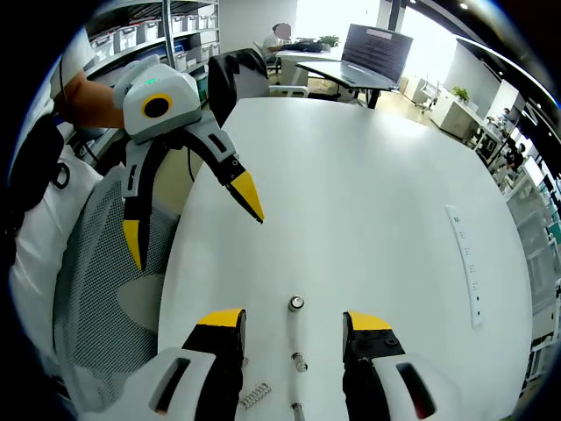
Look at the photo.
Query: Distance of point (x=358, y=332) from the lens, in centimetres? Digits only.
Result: 7.7
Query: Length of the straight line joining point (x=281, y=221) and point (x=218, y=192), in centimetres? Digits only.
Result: 13.0
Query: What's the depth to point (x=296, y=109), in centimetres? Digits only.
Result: 48.5
